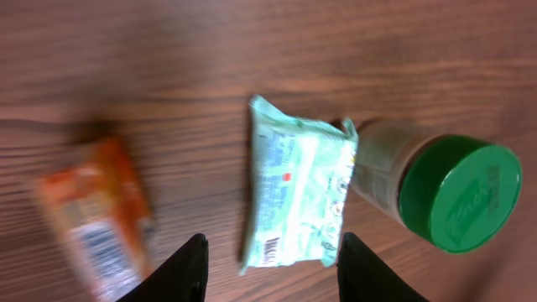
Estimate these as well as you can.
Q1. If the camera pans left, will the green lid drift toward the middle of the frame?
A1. no

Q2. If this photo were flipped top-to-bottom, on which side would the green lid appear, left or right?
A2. right

